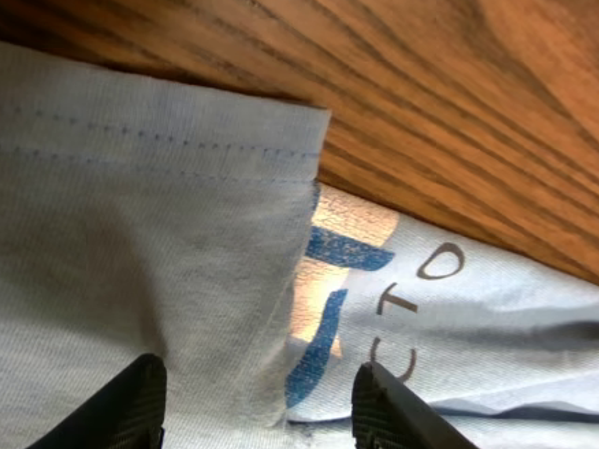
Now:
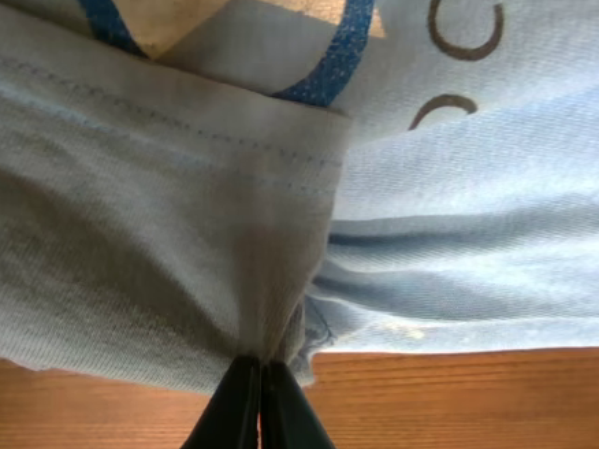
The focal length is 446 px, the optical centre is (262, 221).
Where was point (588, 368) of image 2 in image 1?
out of view
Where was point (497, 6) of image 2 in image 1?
[413, 350]
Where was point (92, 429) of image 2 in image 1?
out of view
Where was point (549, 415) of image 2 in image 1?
out of view
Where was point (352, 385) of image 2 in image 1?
out of view
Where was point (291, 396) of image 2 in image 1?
on the gripper
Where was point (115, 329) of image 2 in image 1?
out of view
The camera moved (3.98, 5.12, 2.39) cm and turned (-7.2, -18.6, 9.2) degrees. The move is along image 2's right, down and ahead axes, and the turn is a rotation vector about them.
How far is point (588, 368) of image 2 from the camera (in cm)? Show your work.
In image 1: out of view, so can't triangulate
Depth ≈ 21.4 cm
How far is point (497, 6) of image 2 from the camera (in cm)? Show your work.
In image 1: (413, 350)
Lens distortion: small
With the camera's turn undone = (413, 350) rotated by (7.2, 18.6, -9.2) degrees = (613, 267)
Parallax in y = 267 − 6 = 261 px
Pixels from centre = 267 − 221 = 46 px
Depth = (focal length × move down − pixels from centre × move ahead) ÷ parallax = (446 × 5.12 − 46 × 2.39) ÷ 261 = (2283.52 − 109.94) ÷ 261 = 2173.58 ÷ 261 = 8.3 cm
